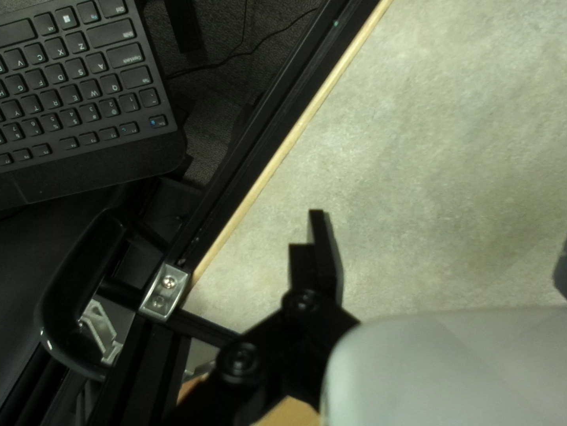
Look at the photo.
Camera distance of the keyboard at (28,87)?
14.3 inches

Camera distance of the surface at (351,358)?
3.0 inches

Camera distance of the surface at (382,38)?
8.1 inches

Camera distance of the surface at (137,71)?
14.2 inches

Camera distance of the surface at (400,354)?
2.9 inches

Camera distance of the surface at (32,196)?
17.1 inches

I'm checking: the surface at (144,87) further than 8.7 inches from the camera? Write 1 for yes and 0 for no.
1

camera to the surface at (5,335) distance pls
23.6 inches

